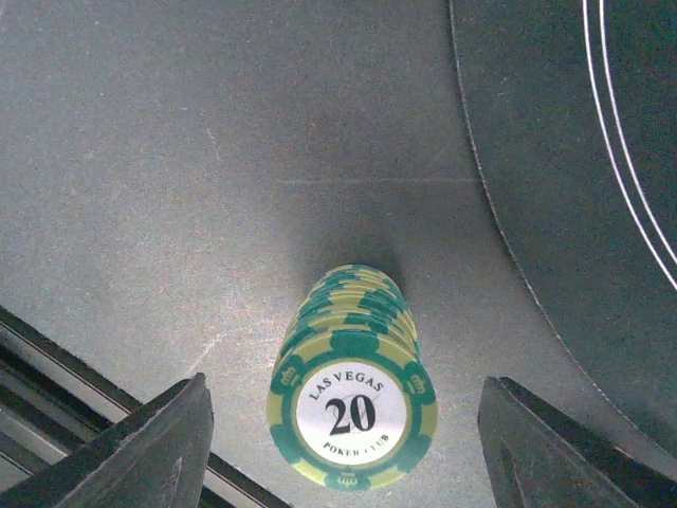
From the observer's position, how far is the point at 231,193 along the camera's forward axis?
0.16 m

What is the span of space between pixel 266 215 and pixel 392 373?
0.286 feet

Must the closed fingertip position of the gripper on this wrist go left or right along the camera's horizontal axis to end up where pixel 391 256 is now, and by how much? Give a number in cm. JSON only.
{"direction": "right", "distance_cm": 1.9}

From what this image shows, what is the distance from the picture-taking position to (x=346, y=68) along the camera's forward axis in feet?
0.49

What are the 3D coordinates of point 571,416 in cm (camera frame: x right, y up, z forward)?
(9.6, -6.5, 16.6)

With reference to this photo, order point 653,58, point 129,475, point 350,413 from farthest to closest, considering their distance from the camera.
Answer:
point 653,58, point 350,413, point 129,475

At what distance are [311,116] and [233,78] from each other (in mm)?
32

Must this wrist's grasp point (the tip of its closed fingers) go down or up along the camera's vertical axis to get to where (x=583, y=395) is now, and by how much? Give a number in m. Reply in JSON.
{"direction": "down", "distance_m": 0.023}

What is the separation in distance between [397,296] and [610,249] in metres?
0.09

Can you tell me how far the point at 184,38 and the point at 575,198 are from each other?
155 millimetres

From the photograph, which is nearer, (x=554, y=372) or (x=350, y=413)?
(x=350, y=413)

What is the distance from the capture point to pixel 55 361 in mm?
173

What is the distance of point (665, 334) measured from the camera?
15.7cm

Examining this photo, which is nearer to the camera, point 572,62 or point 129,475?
point 129,475

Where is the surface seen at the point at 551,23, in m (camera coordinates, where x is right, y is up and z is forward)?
(0.076, 0.080, 0.142)

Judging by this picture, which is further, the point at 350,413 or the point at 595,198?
the point at 595,198

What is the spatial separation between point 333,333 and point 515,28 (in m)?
0.13

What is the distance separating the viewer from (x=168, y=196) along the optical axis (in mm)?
159

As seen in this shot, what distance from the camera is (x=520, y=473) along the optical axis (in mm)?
78

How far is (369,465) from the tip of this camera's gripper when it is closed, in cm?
1.7

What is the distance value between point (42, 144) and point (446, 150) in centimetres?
15.4

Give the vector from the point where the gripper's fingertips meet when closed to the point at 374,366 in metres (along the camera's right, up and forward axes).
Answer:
(0.006, 0.008, -0.003)

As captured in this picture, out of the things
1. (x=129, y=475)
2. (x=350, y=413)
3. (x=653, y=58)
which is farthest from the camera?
(x=653, y=58)

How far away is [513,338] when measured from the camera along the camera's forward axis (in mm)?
162

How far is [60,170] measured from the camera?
0.16 m

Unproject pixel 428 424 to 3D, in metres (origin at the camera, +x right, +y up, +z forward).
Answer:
(0.022, -0.039, 0.094)

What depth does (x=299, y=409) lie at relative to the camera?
96 millimetres
